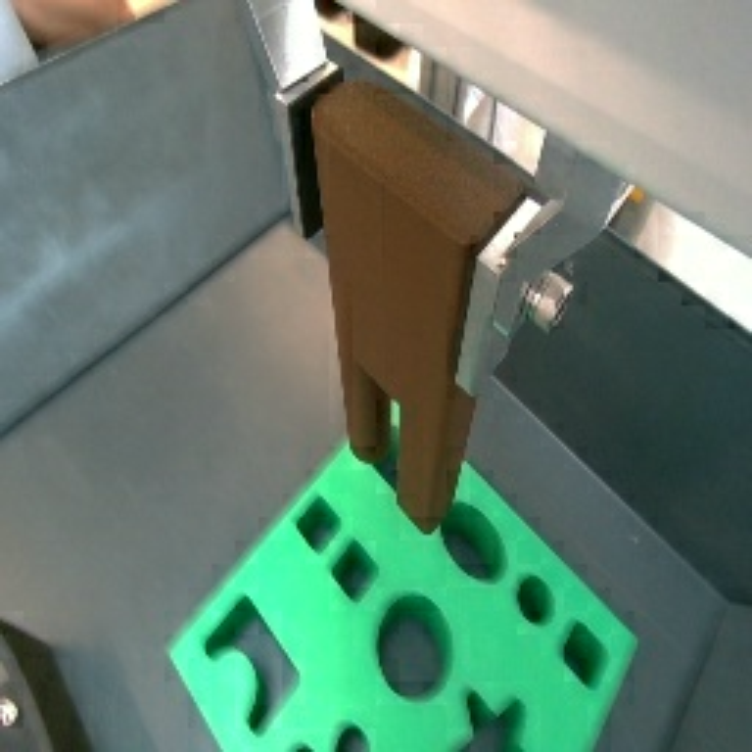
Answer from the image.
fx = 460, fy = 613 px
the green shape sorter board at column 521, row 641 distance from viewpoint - 0.313 metres
